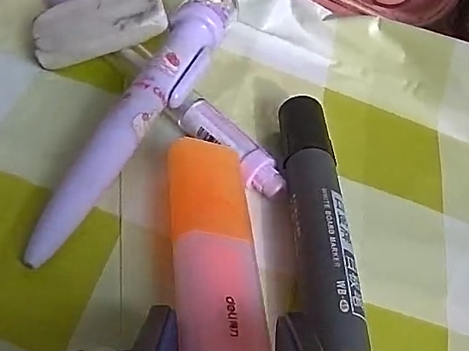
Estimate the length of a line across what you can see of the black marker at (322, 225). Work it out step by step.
Real size ≈ 1.7 cm
Edge pixels: (295, 230), (347, 221)
Size in the image = √((347 − 295)² + (230 − 221)²) = 53 px
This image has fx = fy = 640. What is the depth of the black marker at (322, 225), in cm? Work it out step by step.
Depth = focal length × real size / size in the image = 640 × 1.7 / 53 = 20.5 cm
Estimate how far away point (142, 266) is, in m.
0.18
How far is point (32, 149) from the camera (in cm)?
20.2
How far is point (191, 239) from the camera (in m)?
0.18
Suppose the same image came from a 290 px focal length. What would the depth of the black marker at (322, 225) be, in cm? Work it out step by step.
Depth = focal length × real size / size in the image = 290 × 1.7 / 53 = 9.3 cm
